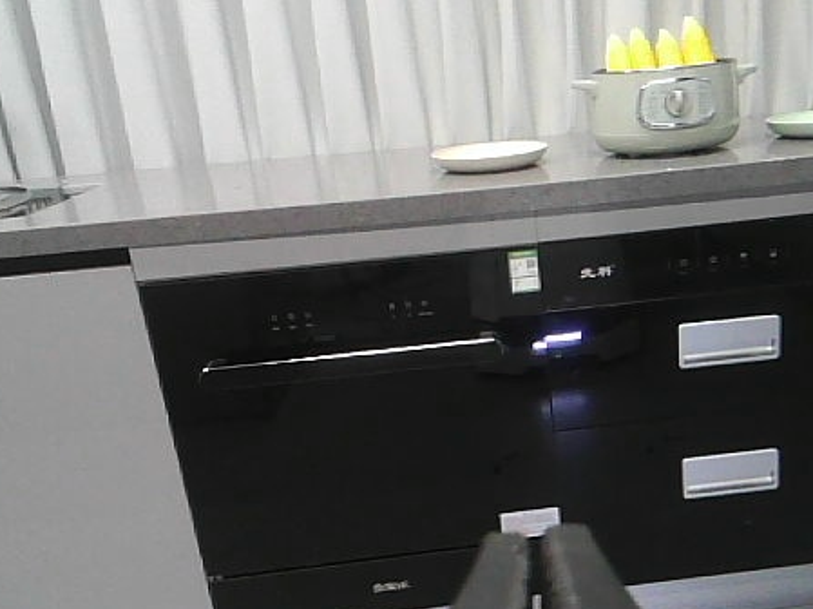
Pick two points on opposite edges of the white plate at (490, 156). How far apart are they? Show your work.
Actual size: about 17.7 cm
Edges: (433, 160), (544, 153)
Size in the image = sqrt((544 - 433)^2 + (160 - 153)^2) = 111 px
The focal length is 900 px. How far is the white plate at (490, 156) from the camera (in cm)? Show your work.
Depth = focal length * actual size / size in the image = 900 * 17.7 / 111 = 143.5 cm
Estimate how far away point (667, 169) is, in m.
1.338
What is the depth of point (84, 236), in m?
1.280
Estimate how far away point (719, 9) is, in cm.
187.0
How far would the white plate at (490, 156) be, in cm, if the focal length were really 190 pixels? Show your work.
Depth = focal length * actual size / size in the image = 190 * 17.7 / 111 = 30.3 cm
